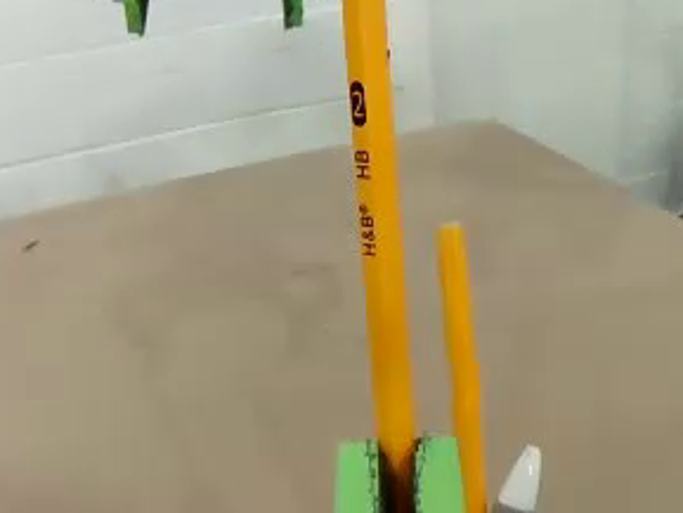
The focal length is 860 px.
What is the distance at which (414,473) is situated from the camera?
5.47 inches

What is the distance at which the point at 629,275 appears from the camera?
532mm

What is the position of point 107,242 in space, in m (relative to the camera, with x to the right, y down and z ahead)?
(-0.176, -0.011, 0.629)

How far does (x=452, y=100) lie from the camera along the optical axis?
169.5cm

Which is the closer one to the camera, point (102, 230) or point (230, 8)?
point (102, 230)

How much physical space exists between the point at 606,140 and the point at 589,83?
0.491 ft

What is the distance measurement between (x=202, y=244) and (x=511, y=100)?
1257mm

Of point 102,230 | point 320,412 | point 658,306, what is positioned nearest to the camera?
point 320,412

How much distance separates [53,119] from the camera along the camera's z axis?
61.44 inches

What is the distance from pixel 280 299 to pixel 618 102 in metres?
1.506

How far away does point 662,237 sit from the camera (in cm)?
57.7

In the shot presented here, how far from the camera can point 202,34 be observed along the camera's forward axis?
1.597m

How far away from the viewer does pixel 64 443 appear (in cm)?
42.3

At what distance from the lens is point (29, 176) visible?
5.207 feet

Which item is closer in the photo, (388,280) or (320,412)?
(388,280)

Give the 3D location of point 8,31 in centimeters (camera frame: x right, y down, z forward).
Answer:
(-61.5, -41.3, 146.4)

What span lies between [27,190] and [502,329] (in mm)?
1324

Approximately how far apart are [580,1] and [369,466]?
174.4cm

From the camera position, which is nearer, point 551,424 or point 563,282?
point 551,424

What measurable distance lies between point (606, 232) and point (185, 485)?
350mm

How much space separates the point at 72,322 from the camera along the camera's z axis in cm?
53.3

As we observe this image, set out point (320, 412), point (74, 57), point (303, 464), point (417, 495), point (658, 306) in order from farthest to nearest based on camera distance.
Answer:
point (74, 57) > point (658, 306) > point (320, 412) > point (303, 464) > point (417, 495)

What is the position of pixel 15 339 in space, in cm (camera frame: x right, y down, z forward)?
(-20.7, 5.2, 51.6)
